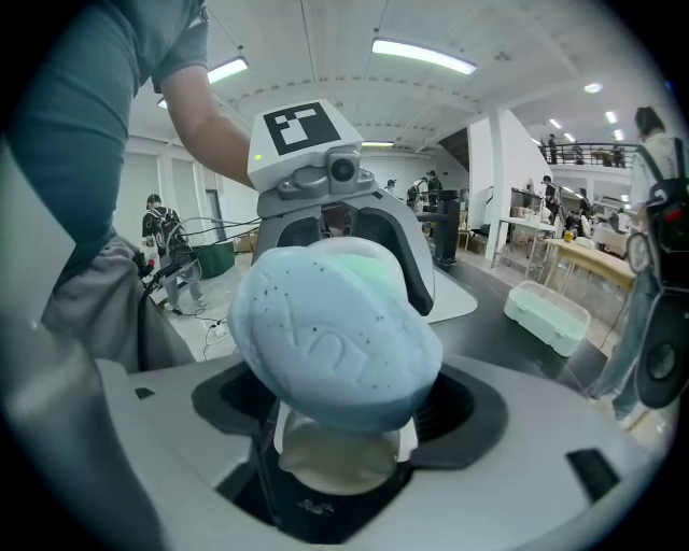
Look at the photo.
est. distance the spot at x=376, y=193 to the pale blue bar at x=334, y=334:
123 mm
the spot at x=476, y=251 distance to camera:
2778 mm
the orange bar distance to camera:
Orange bar not visible
Distance (the spot at x=327, y=143, the spot at x=224, y=334):
1789 mm
